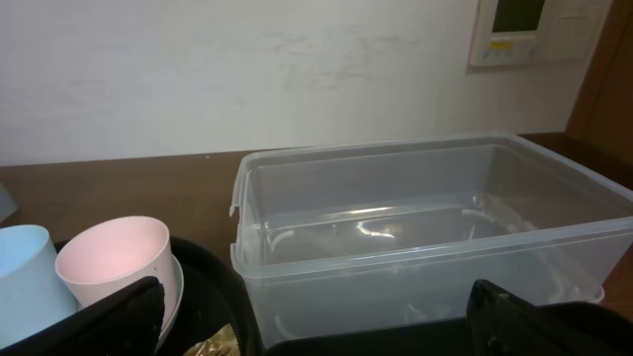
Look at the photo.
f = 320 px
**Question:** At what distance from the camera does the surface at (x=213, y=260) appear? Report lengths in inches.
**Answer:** 13.0

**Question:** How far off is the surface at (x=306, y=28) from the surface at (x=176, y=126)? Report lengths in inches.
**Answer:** 11.6

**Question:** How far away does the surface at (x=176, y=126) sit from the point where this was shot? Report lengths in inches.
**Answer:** 23.5

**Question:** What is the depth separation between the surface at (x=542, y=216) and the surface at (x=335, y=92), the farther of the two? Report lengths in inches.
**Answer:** 9.8

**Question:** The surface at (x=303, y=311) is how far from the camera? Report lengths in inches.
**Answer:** 9.0

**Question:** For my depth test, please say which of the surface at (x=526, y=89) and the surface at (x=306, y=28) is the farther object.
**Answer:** surface at (x=526, y=89)

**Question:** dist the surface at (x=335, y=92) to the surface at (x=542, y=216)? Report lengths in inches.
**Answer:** 15.0

